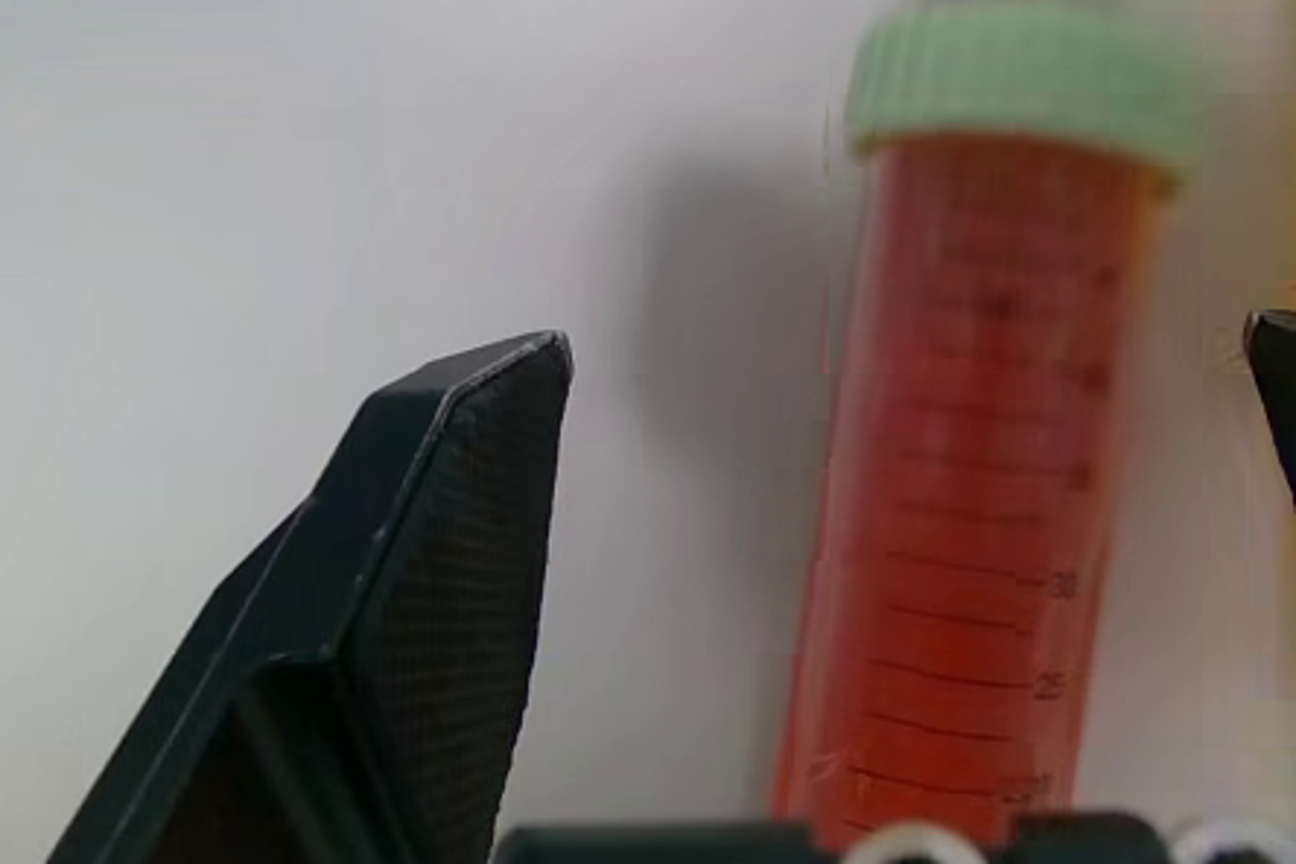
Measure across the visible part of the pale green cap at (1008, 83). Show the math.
Real size ~ 3.3 cm
Edges: (856, 71), (1197, 99)
Size in the image = sqrt((1197 - 856)**2 + (99 - 71)**2) = 342 px
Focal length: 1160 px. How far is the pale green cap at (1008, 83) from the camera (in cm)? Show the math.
Distance from the camera = focal length * real size / size in the image = 1160 * 3.3 / 342 = 11.2 cm
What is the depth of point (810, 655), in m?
0.111
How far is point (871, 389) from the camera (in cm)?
10.8
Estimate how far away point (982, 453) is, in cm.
10.4
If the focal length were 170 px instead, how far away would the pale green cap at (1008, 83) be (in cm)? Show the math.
Distance from the camera = focal length * real size / size in the image = 170 * 3.3 / 342 = 1.6 cm
